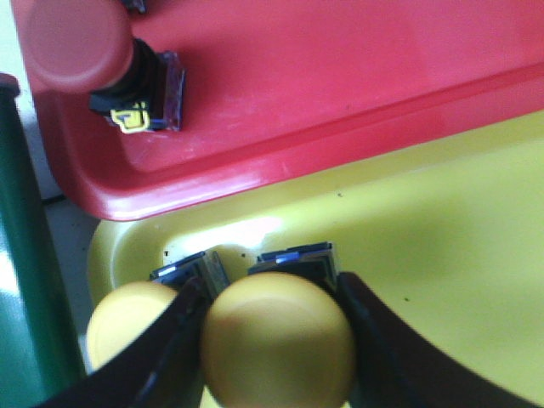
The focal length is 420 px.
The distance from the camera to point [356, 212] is 20.6 centimetres.
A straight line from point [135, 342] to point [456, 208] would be 16.8 centimetres long.
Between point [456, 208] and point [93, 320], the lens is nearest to point [93, 320].
